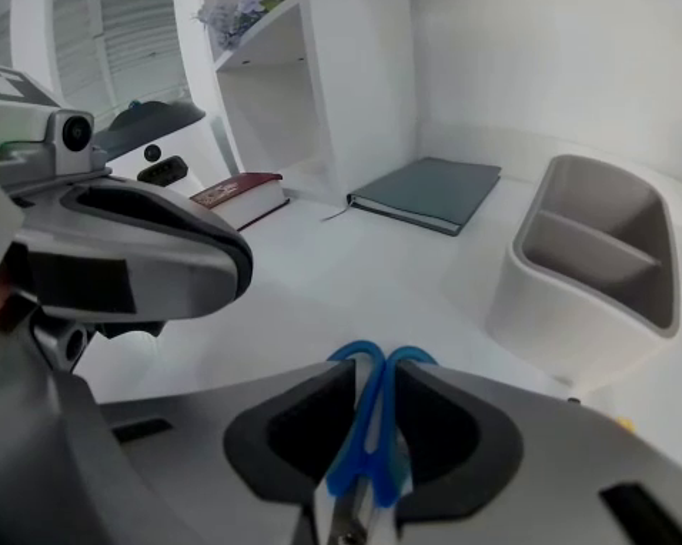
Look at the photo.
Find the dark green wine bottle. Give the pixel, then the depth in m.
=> I can't answer that: there isn't a dark green wine bottle in the photo.
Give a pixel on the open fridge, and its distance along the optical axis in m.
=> The camera can't see the open fridge from here.
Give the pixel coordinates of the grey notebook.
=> 430,196
